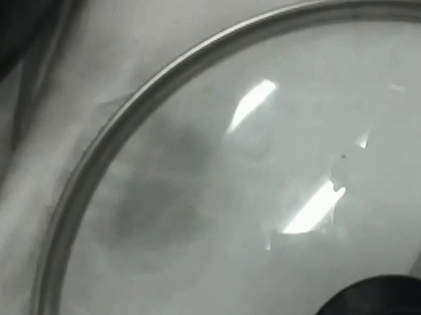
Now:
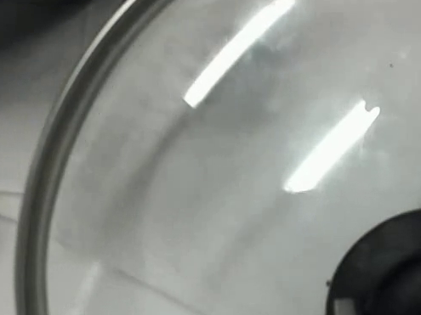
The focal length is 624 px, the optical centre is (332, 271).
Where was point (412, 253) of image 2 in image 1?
moved
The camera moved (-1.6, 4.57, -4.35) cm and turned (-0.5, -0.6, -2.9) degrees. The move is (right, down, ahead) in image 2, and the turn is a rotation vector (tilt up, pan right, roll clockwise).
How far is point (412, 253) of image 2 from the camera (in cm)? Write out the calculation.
Match in image 1: it moved, so can't triangulate
Estimated depth: about 16.0 cm
